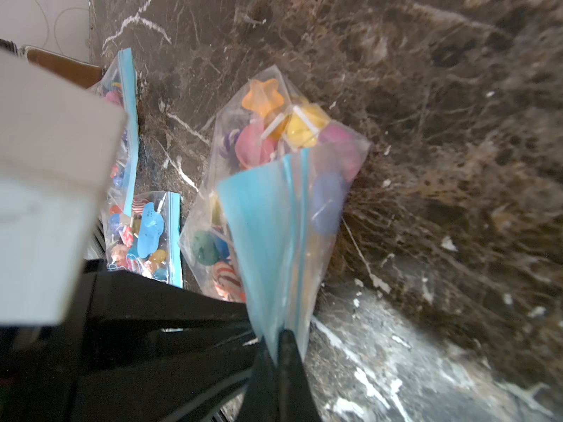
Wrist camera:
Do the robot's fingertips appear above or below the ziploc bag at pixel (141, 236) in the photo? In the photo, the robot's fingertips are below the ziploc bag at pixel (141, 236).
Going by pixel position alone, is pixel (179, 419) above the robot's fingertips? No.
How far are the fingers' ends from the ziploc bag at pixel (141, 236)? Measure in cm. It's 22.9 cm.
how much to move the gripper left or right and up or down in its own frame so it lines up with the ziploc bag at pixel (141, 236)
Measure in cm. You'd move 15.4 cm to the left and 5.6 cm down.
